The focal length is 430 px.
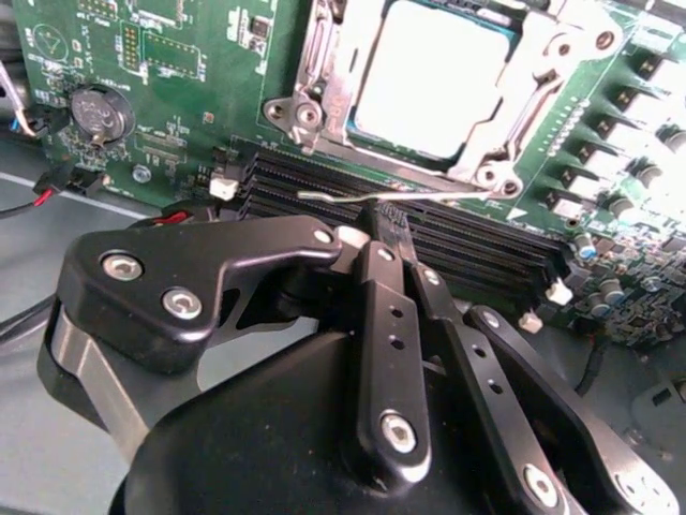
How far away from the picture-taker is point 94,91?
15.5 cm

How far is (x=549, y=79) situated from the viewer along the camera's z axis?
0.135 m

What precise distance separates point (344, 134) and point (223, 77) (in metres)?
0.048

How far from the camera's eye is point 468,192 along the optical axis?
0.545 ft

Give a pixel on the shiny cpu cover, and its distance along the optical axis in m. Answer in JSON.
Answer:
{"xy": [531, 74], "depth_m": 0.132}

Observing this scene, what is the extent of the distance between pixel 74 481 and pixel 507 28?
7.01 inches

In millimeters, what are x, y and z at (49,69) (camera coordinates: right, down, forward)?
(-110, -70, 158)

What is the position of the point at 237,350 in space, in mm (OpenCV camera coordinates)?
(-39, 36, 158)

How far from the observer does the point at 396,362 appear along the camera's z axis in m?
0.079

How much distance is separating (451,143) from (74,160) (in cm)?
15.8

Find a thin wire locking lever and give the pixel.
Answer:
(450, 195)

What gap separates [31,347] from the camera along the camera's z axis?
5.37 inches

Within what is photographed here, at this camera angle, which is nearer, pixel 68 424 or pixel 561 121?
pixel 68 424

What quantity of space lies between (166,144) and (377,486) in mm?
156

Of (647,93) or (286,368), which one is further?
(647,93)

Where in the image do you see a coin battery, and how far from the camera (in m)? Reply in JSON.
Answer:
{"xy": [99, 113], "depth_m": 0.160}

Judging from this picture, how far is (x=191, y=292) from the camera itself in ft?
0.249

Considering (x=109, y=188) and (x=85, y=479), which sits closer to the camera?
(x=85, y=479)

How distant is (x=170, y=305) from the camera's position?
0.071 metres

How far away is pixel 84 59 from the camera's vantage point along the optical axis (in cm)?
15.3
